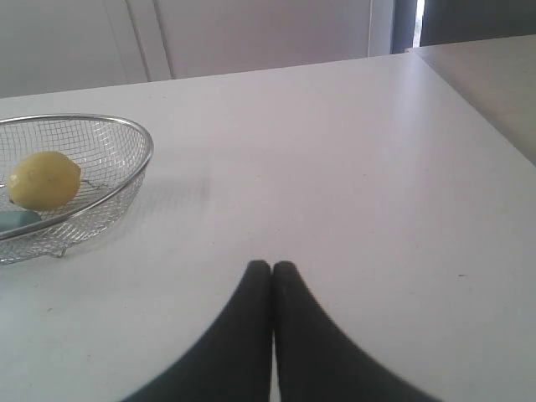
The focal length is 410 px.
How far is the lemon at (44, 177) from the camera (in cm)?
41.7
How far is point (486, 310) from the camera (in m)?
0.285
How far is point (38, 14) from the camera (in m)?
0.925
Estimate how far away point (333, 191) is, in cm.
41.0
